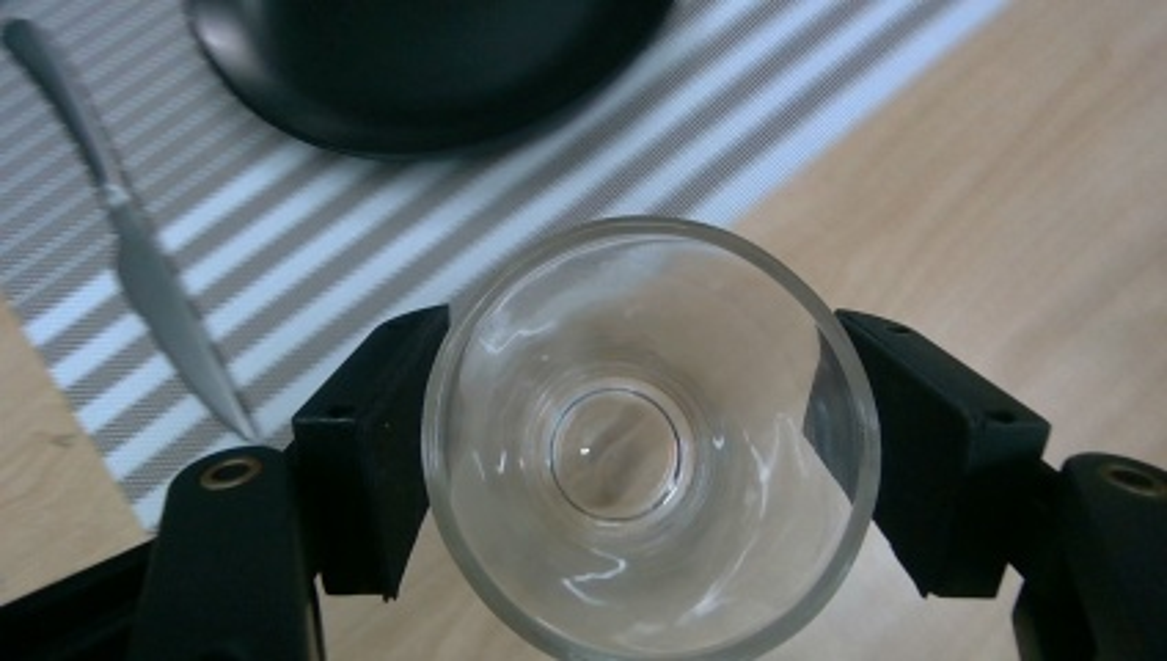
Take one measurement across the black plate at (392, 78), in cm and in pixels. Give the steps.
Real size ≈ 15.7 cm
Edges: (224, 78), (609, 78)
Apparent size = 609 − 224 = 385 px
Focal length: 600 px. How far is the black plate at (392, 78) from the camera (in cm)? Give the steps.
Distance from the camera = focal length × real size ÷ apparent size = 600 × 15.7 ÷ 385 = 24.5 cm
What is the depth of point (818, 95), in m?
0.25
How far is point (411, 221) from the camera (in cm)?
24.7
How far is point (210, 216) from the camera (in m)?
0.25
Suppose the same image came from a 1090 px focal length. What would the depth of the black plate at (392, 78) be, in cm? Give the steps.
Distance from the camera = focal length × real size ÷ apparent size = 1090 × 15.7 ÷ 385 = 44.4 cm
